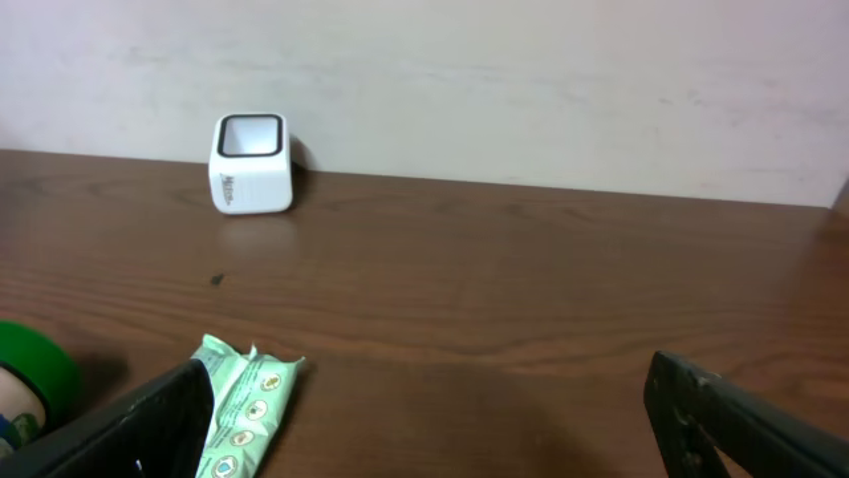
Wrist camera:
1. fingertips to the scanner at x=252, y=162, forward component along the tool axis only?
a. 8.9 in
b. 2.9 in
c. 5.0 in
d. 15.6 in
d.
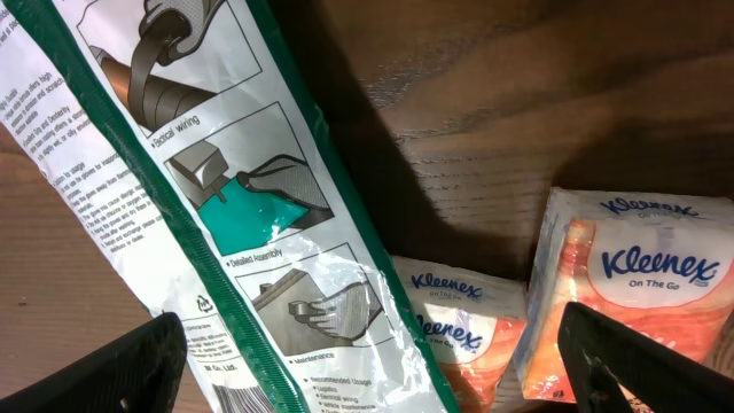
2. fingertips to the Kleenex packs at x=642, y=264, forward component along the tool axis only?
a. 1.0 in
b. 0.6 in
b.
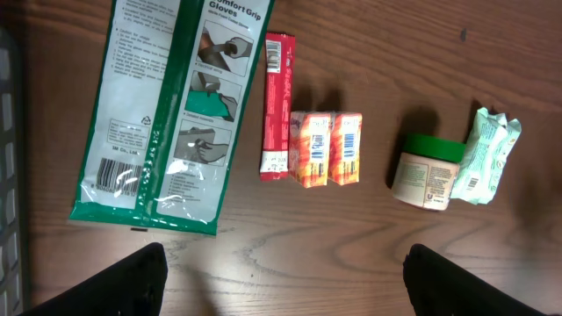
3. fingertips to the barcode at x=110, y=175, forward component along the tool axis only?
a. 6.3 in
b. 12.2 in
a.
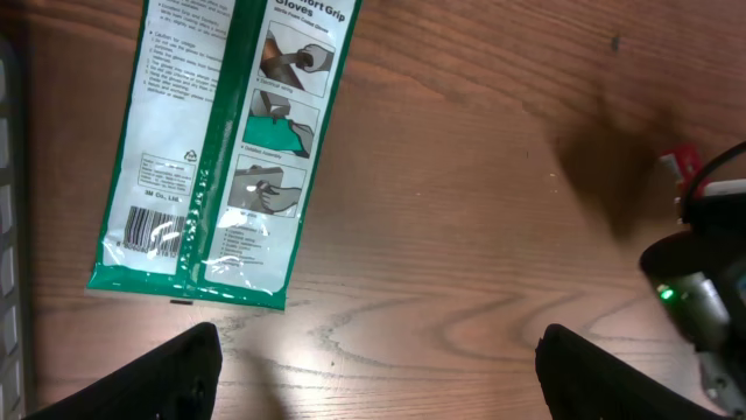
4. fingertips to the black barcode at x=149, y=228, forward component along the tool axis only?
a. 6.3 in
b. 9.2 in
a.
